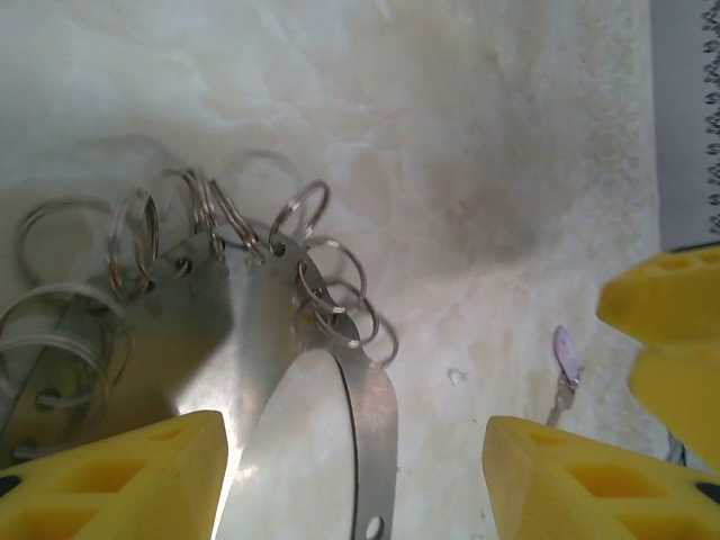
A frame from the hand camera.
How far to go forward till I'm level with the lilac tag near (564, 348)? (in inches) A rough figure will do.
6 inches
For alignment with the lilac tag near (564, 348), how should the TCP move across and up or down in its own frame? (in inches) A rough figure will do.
5 inches to the right, 4 inches down
